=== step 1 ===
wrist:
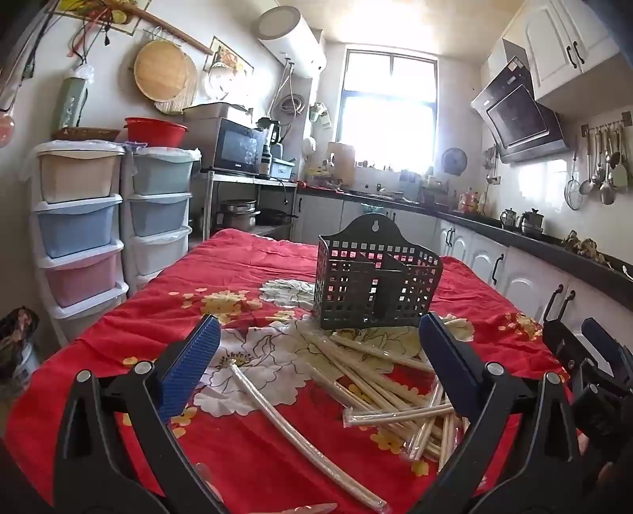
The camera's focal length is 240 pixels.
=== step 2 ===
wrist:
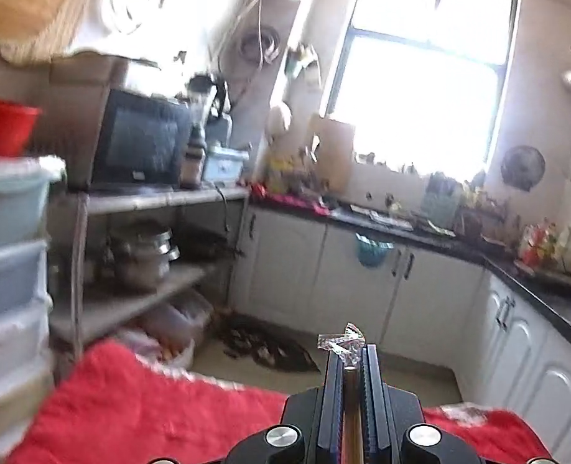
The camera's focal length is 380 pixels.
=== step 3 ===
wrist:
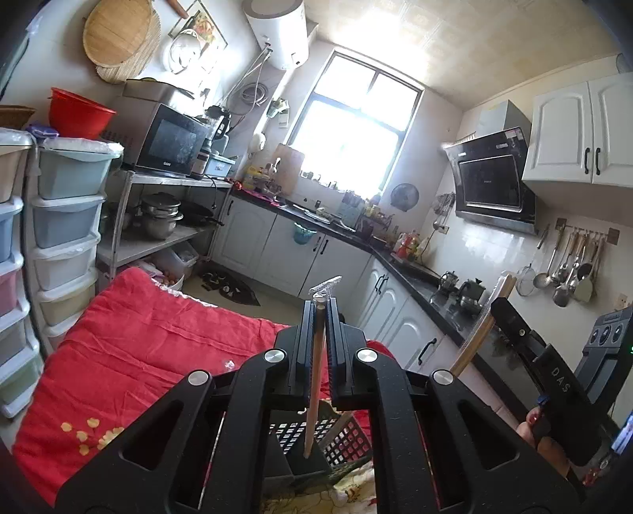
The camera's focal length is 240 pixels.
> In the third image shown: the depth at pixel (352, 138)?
approx. 236 centimeters
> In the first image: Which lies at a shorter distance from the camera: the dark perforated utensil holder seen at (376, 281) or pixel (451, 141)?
the dark perforated utensil holder seen at (376, 281)
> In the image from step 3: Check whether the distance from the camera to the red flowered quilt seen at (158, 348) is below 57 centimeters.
yes
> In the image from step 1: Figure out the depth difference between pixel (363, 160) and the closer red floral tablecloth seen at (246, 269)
approx. 202 centimeters
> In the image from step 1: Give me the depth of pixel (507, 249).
approx. 73 centimeters
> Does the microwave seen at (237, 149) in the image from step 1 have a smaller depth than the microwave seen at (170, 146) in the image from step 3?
no
